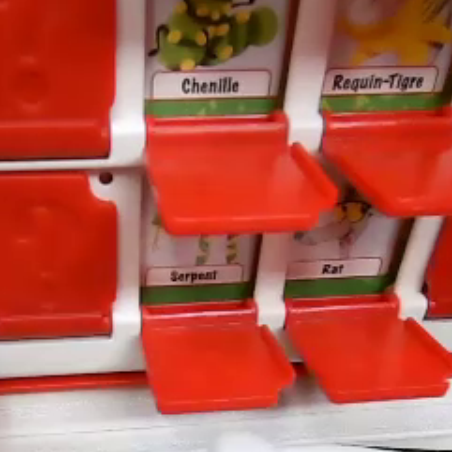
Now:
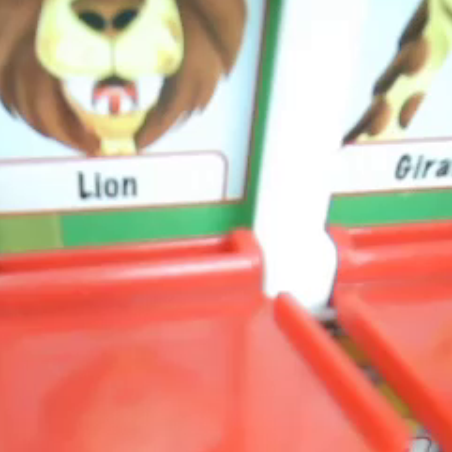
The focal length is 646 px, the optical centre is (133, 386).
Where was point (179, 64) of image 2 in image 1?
out of view
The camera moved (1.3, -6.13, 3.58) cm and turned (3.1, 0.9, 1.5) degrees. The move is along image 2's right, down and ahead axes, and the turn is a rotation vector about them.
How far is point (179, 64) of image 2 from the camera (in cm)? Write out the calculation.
In image 1: out of view, so can't triangulate
Estimated depth ~ 5.3 cm
